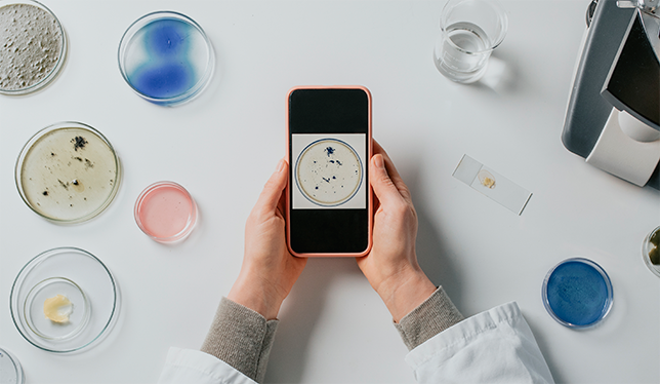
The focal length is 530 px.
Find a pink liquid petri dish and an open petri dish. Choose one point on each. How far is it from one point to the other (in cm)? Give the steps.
Pink liquid petri dish: pixel (165, 212), depth ≈ 49.2 cm
Open petri dish: pixel (78, 296), depth ≈ 49.7 cm
Gap across the image ≈ 11.5 cm
Depth gap = 49.7 − 49.2 = 0.5 cm
Total distance = √(gap across the image² + depth gap²) = √(11.5² + 0.5²) = 11.5 cm
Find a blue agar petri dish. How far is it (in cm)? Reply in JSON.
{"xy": [166, 58], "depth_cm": 50.8}
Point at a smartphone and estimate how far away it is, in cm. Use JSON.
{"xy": [329, 170], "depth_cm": 46.3}
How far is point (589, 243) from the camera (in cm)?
48.2
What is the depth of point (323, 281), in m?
0.482
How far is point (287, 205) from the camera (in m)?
0.467
